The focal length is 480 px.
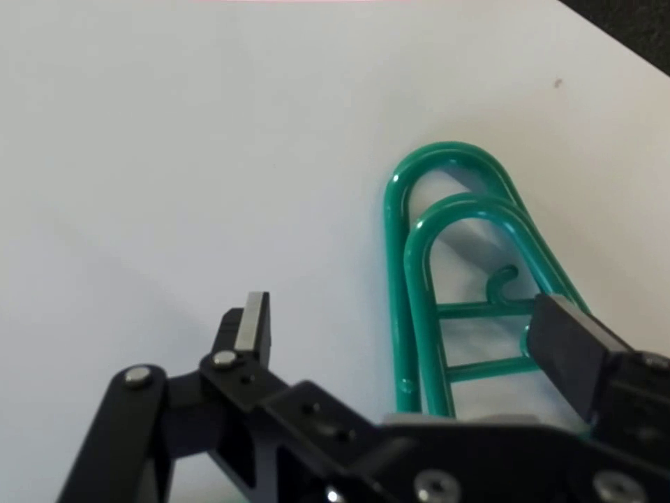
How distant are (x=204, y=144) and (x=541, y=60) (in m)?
0.13

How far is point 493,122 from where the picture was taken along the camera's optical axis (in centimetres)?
18.3

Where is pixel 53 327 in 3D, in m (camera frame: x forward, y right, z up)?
(0.185, -0.113, -0.030)

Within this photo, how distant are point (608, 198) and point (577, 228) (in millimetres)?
16

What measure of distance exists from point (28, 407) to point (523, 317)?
7.78 inches

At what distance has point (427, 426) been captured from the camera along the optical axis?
0.09 meters

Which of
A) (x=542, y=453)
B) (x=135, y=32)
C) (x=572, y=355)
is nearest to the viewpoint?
(x=542, y=453)

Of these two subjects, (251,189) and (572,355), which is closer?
(572,355)

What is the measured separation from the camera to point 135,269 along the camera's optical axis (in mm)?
184

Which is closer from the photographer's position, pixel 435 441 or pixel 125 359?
pixel 435 441

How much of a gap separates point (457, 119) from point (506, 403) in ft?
0.36

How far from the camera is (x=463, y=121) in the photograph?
7.19 inches

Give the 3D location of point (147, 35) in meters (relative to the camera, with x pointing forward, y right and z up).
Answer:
(0.180, -0.072, 0.083)

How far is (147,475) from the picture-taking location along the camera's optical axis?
0.08 metres

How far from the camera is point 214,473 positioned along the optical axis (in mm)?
188

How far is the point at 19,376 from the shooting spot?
0.608 feet

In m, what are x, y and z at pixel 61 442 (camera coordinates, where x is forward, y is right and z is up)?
(0.187, -0.111, -0.077)

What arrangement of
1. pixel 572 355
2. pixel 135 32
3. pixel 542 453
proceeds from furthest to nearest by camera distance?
pixel 135 32 → pixel 572 355 → pixel 542 453

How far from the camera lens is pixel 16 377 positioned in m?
0.18

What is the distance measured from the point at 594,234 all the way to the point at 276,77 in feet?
0.44

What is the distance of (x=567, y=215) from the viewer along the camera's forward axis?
185 mm

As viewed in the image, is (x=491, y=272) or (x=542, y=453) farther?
(x=491, y=272)

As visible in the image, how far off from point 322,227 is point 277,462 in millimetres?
105
